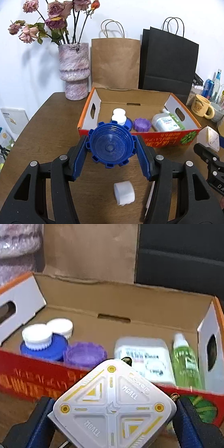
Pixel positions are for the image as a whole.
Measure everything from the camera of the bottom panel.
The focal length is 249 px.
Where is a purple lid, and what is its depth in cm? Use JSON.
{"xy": [84, 354], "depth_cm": 30.2}
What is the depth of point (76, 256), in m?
0.450
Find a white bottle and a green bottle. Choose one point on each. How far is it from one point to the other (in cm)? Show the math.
White bottle: pixel (143, 360), depth ≈ 26.0 cm
Green bottle: pixel (186, 362), depth ≈ 28.0 cm
Gap across the image ≈ 5.3 cm
Depth gap = 28.0 - 26.0 = 2.0 cm
Straight-line distance = √(gap across the image² + depth gap²) = √(5.3² + 2.0²) = 5.7 cm
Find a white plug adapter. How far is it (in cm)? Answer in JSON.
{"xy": [115, 418], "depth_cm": 9.4}
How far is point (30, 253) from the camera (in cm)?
45.8
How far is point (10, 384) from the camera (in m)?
0.249
